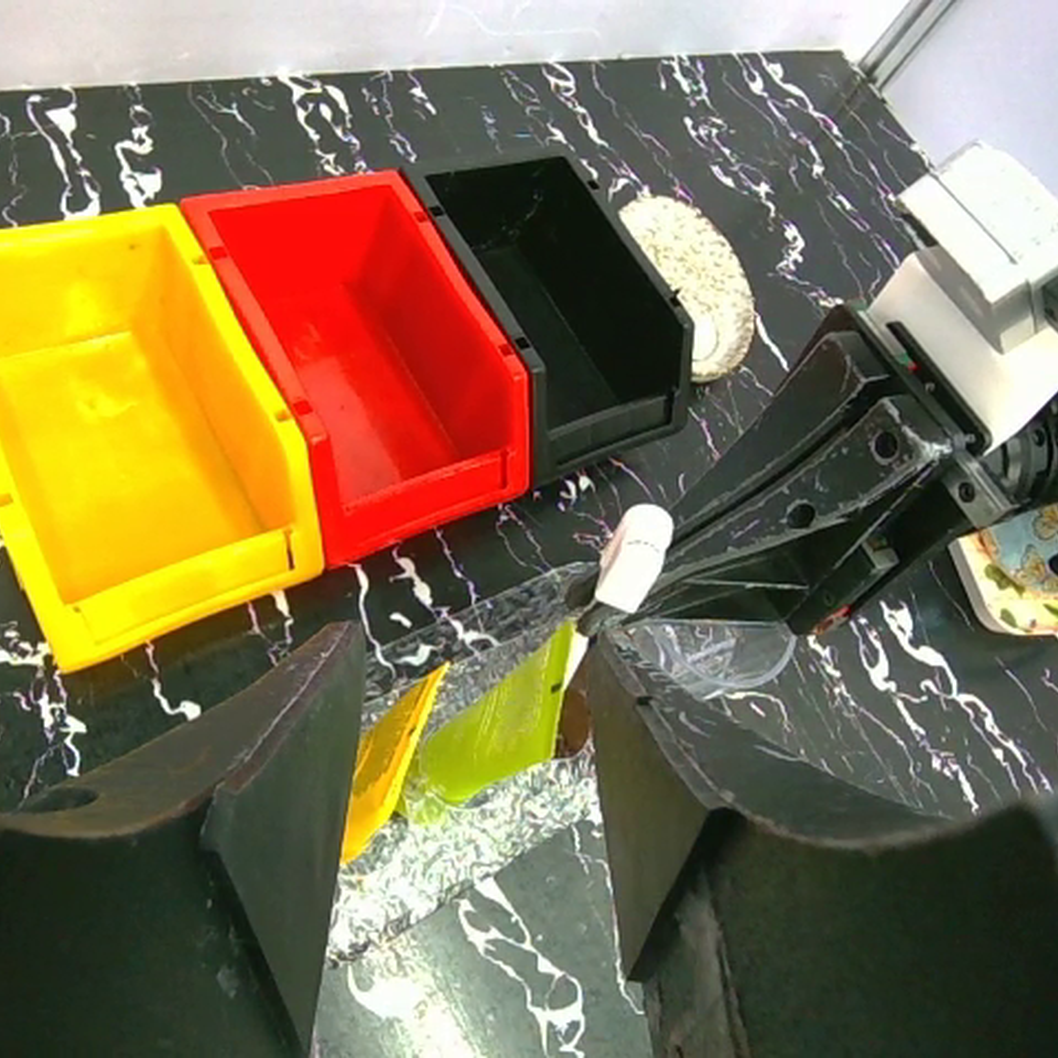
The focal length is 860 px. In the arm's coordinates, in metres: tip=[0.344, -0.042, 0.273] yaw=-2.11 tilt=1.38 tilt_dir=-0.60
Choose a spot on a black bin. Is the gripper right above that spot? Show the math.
Black bin: at (600, 331)
Going straight down, the gripper lands at: (280, 861)
Offset right in the picture ≈ 0.154 m
Offset up in the picture ≈ 0.318 m
Picture right, in the arm's axes = (cos(yaw), sin(yaw)) = (cos(-2.11), sin(-2.11)) = (-0.513, -0.858)
Picture up, in the arm's axes = (-sin(yaw), cos(yaw)) = (0.858, -0.513)
Move = offset right × picture right + offset up × picture up = 0.154 × (-0.513, -0.858) + 0.318 × (0.858, -0.513) = (0.194, -0.295) m
Target = tip + move = (0.344, -0.042) + (0.194, -0.295) = (0.538, -0.337) m
Distance to move = √(0.194² + (-0.295)²) = 0.353 m
Lined up (within 0.02 m)? 0.353 ≥ 0.02, so no
